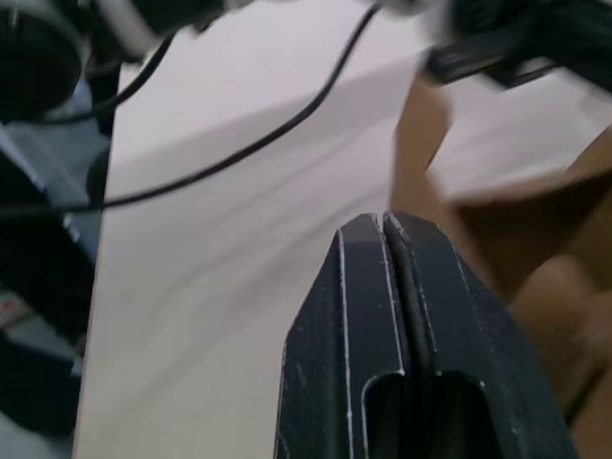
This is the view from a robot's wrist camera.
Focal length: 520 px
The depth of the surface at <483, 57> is 17.8 cm.
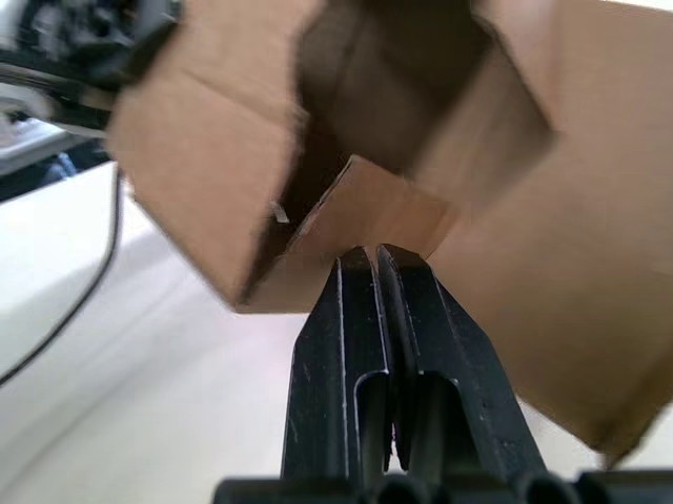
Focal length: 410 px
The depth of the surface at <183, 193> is 9.7 cm.
